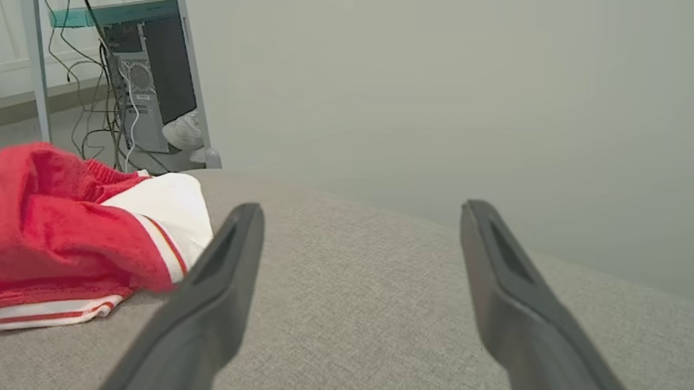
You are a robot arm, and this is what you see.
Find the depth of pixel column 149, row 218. About 331 millimeters.
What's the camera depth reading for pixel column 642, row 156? About 536 millimeters.
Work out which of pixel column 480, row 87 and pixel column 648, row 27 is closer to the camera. Pixel column 648, row 27.
